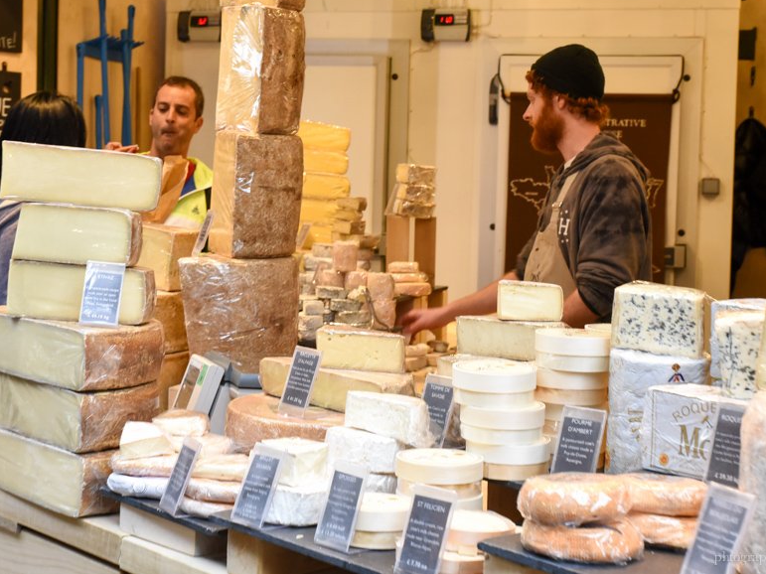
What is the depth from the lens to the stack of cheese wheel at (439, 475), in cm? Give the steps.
Edges: (394, 472), (483, 478)
Actual size across the line of sight: about 14.1 cm
Apparent size = sqrt((483 - 394)^2 + (478 - 472)^2) = 89 px
Focal length: about 1120 px
Distance = focal length * actual size / apparent size = 1120 * 14.1 / 89 = 177.4 cm
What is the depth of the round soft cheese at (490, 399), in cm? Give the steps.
Edges: (454, 398), (534, 399)
Actual size across the line of sight: about 13.7 cm
Apparent size = sqrt((534 - 454)^2 + (399 - 398)^2) = 80 px
Distance = focal length * actual size / apparent size = 1120 * 13.7 / 80 = 191.8 cm
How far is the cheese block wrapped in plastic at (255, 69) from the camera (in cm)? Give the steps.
Edges: (258, 3), (258, 134)
Actual size across the line of sight: about 35.2 cm
Apparent size = 134 - 3 = 131 px
Distance = focal length * actual size / apparent size = 1120 * 35.2 / 131 = 300.9 cm
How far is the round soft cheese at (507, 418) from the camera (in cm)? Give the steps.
Edges: (459, 420), (544, 415)
Actual size across the line of sight: about 14.5 cm
Apparent size = sqrt((544 - 459)^2 + (420 - 415)^2) = 85 px
Distance = focal length * actual size / apparent size = 1120 * 14.5 / 85 = 191.1 cm
